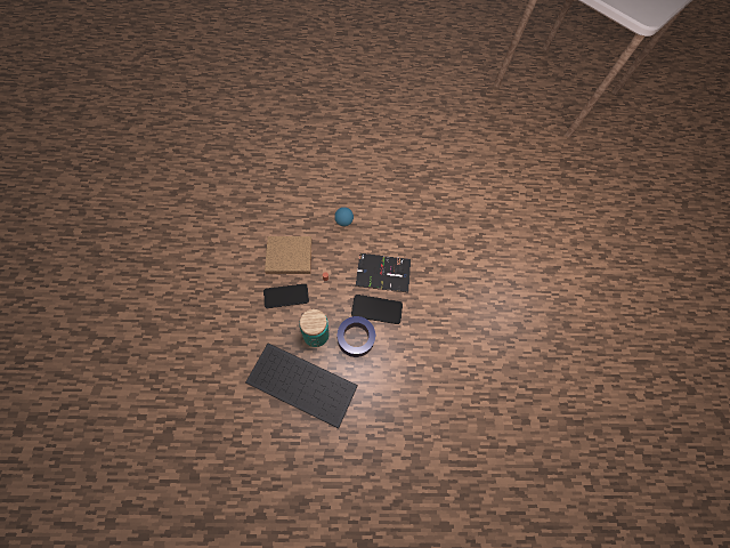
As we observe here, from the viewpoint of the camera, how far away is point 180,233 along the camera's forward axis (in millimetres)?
1313

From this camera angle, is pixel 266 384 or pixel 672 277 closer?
pixel 266 384

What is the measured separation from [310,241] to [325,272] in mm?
129

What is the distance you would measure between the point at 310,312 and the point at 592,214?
1.12 metres

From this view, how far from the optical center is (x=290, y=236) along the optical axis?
4.276 ft

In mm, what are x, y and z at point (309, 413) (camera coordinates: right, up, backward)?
(-157, -396, -1087)

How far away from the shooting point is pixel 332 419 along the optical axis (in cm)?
108.4

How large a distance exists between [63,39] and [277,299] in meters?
1.57

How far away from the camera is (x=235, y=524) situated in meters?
0.98

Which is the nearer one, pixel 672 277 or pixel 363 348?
pixel 363 348

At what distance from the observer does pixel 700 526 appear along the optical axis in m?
1.04

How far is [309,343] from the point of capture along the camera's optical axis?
44.74 inches

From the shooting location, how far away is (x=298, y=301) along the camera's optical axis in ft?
4.02

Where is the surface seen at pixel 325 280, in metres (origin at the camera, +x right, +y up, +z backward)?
(-0.130, -0.021, -1.264)

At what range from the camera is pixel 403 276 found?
128.1 centimetres

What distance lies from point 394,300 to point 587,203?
0.86 m

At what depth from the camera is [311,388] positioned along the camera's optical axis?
1.11 meters

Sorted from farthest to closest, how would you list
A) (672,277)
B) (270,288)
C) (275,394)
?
(672,277), (270,288), (275,394)

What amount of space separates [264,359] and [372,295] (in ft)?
1.28

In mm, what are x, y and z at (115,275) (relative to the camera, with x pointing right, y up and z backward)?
(-804, -6, -1238)

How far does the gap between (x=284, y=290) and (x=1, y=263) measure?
913 mm

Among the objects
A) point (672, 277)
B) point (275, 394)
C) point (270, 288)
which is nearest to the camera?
point (275, 394)
